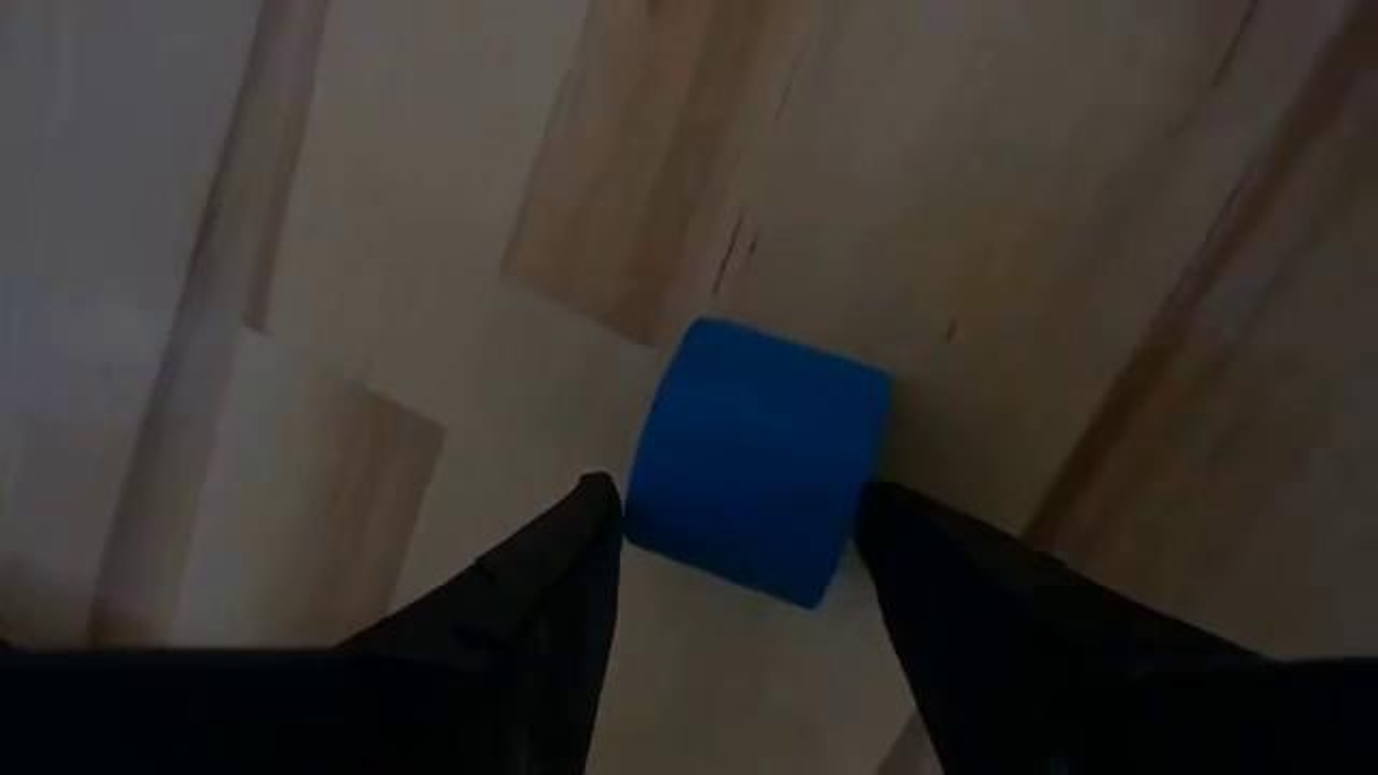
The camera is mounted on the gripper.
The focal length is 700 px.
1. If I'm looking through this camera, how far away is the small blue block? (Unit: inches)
3.5
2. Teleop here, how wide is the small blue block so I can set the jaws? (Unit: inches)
1.1
